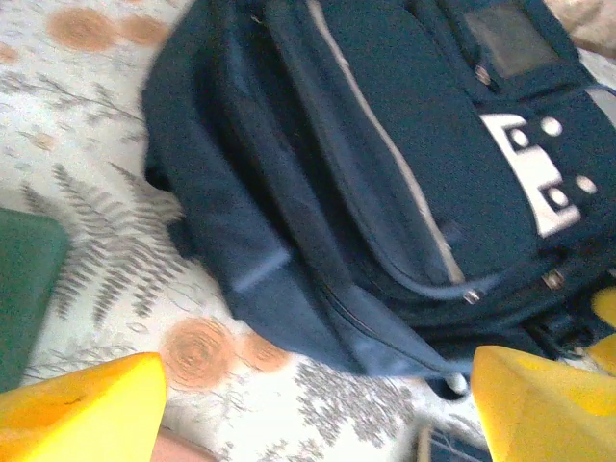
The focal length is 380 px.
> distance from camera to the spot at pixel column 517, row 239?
10 inches
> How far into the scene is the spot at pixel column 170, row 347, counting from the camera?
8 inches
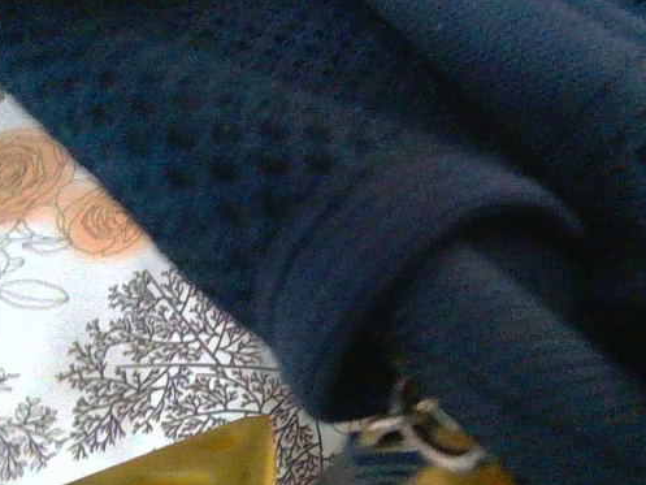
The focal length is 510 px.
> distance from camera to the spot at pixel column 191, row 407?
5 inches
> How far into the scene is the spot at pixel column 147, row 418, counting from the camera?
5 inches
